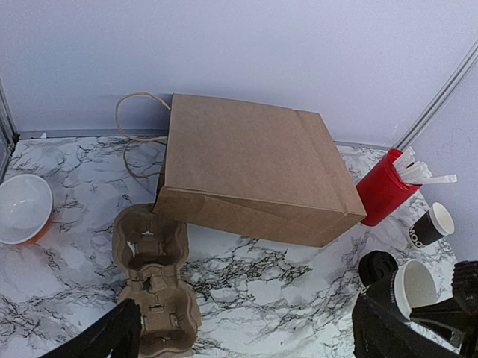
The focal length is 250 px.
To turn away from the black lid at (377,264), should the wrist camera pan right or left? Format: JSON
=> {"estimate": "left"}
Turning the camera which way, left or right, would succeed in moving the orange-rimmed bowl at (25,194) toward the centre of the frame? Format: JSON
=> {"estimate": "left"}
